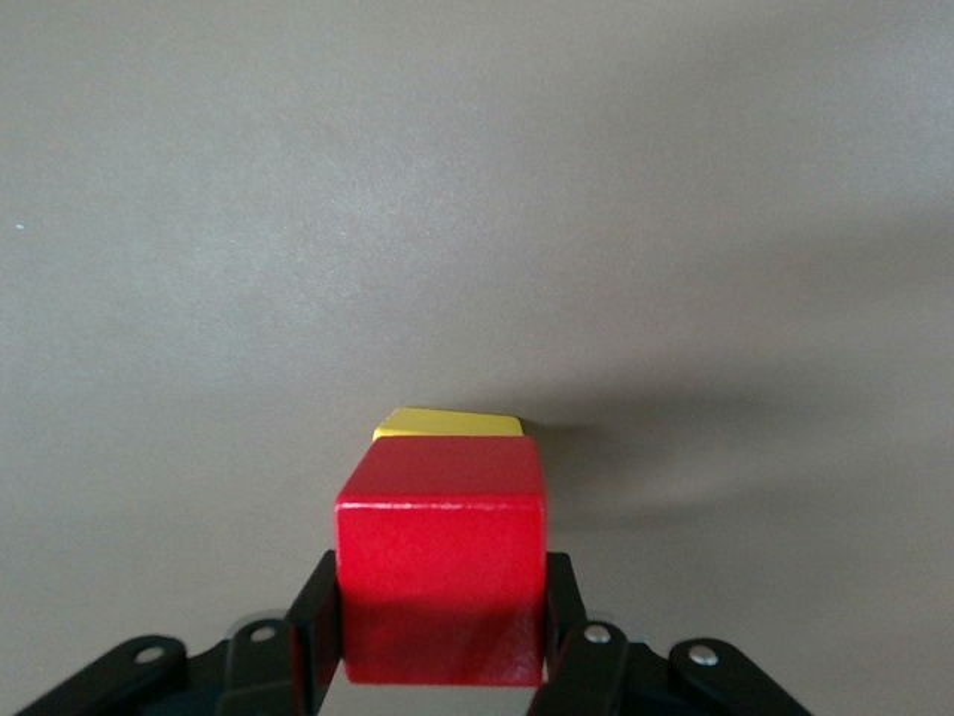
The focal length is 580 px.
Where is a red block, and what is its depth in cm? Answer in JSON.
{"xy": [438, 515], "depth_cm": 13.1}
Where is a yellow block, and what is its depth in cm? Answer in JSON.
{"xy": [409, 421], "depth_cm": 21.2}
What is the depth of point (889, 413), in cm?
23.0
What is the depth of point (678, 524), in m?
0.236
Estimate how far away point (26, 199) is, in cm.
22.6
